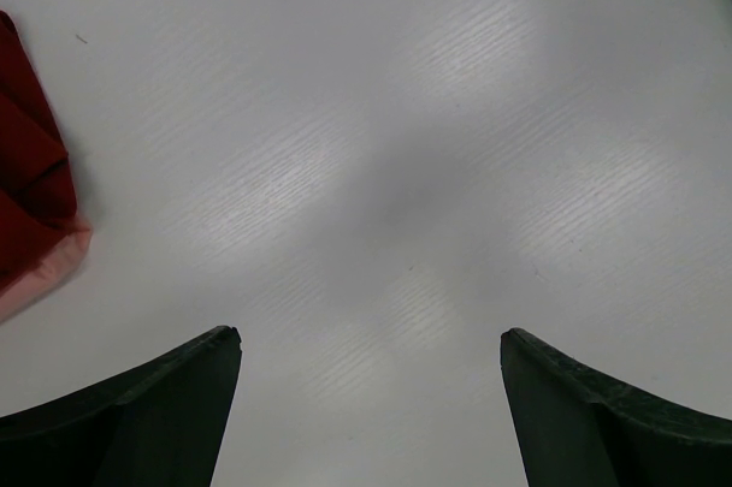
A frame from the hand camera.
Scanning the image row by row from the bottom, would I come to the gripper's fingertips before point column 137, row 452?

no

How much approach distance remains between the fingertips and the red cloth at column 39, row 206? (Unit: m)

approx. 0.11 metres

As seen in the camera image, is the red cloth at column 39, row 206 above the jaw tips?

yes

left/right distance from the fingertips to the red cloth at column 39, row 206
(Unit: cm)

left: 18 centimetres

